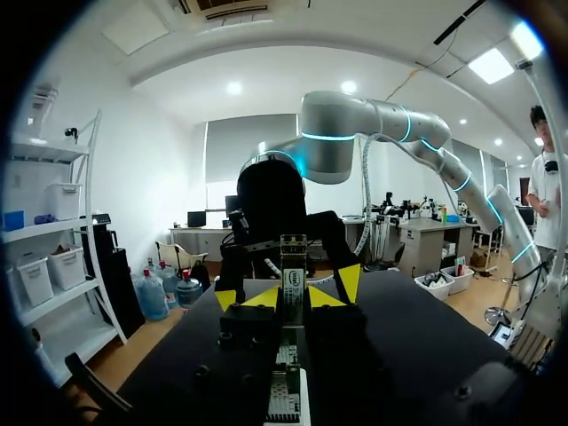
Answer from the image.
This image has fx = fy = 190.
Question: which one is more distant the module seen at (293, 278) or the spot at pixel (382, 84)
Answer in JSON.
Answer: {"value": "spot at pixel (382, 84)"}

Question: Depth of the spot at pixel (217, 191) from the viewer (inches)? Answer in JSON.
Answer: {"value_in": 116.4}

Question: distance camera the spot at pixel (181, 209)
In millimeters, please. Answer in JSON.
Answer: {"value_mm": 2679}

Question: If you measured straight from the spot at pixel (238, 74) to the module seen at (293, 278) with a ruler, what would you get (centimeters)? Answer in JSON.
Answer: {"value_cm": 234.4}

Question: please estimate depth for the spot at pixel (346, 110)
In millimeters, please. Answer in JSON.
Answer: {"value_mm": 260}

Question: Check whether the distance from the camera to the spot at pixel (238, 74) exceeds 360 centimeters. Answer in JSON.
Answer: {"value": false}

